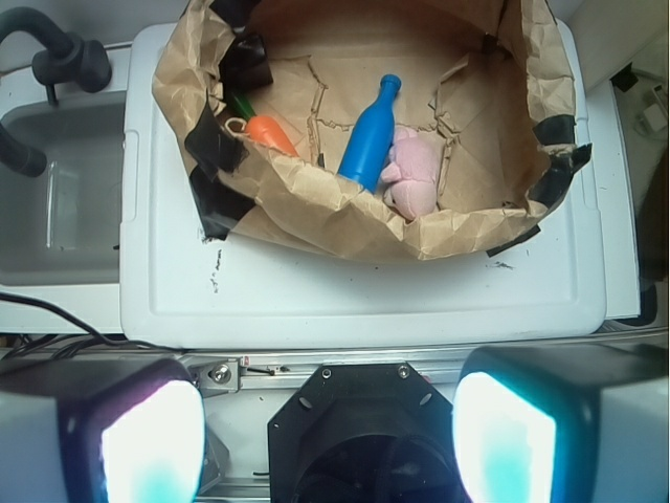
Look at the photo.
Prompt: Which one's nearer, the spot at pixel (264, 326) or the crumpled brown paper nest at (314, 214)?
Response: the crumpled brown paper nest at (314, 214)

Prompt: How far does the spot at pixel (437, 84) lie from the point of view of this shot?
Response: 29.7 centimeters

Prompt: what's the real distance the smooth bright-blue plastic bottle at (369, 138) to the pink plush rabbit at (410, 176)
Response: 4.3 centimeters

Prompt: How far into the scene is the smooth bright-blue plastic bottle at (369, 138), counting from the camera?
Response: 26.4 centimeters

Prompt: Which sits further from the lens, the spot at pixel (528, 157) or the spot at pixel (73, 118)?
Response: the spot at pixel (73, 118)

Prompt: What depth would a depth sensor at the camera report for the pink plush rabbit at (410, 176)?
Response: 26.3 centimeters

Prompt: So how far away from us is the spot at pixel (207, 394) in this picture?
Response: 28.1 centimeters

